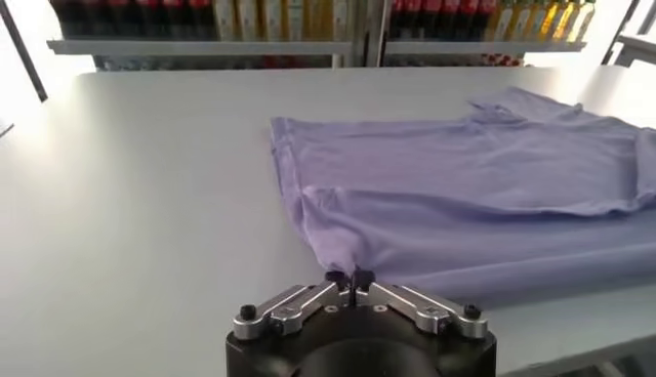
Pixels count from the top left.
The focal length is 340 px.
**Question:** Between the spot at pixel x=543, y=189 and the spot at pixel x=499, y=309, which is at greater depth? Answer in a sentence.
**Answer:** The spot at pixel x=543, y=189 is the farther one.

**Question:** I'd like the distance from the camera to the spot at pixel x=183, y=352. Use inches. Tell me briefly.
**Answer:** Maybe 8 inches.

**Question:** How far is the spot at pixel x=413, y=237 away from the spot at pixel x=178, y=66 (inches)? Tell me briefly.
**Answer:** Best guess: 49 inches.

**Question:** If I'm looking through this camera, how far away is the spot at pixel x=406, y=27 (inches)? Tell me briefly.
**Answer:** Estimated at 46 inches.

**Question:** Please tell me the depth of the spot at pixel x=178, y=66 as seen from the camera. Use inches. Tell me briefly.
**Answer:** About 48 inches.

